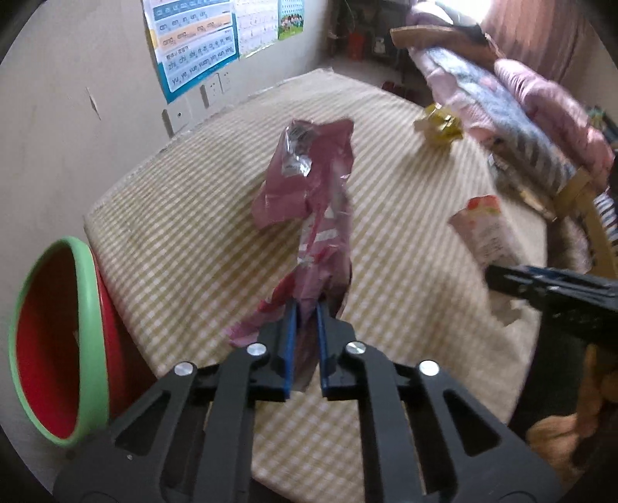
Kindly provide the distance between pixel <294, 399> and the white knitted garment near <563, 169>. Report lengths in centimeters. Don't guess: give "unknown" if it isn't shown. unknown
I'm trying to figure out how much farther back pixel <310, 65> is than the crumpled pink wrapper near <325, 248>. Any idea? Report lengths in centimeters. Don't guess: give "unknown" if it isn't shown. around 129 cm
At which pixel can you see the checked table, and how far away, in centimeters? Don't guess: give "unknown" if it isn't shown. <406, 279>, 19 cm
